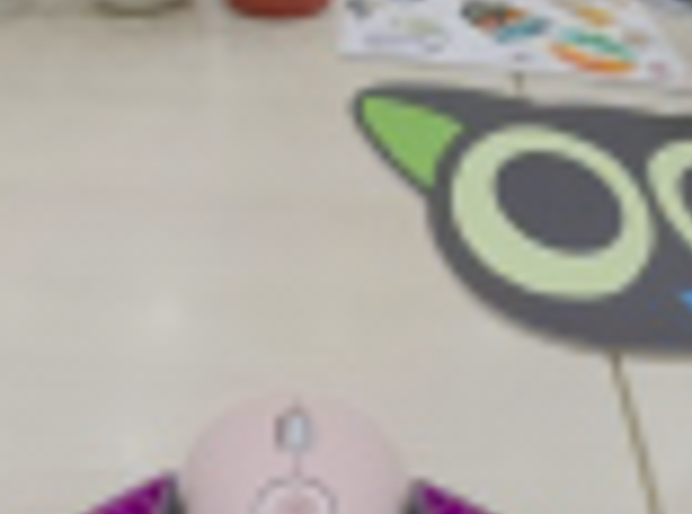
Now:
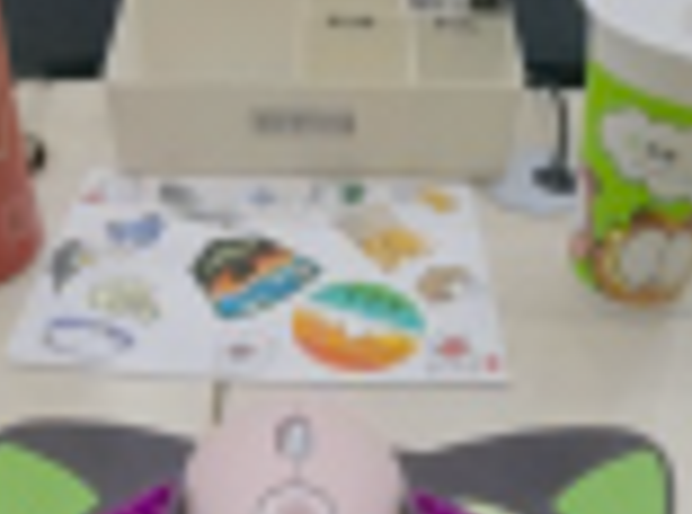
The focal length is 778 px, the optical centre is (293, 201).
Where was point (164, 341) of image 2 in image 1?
[462, 49]
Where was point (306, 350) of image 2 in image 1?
[565, 61]
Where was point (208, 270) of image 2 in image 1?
[473, 16]
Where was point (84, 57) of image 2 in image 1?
out of view
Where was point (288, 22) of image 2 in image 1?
out of view
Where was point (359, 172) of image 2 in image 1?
out of view
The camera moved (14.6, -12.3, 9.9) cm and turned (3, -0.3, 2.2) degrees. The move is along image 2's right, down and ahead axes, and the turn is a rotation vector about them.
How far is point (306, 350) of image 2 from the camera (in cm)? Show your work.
Match in image 1: (565, 61)
Lens distortion: too large to triangulate
Depth by eye ≈ 31.5 cm
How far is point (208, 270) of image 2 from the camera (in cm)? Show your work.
Match in image 1: (473, 16)
Lens distortion: too large to triangulate
Depth by eye ≈ 35.7 cm
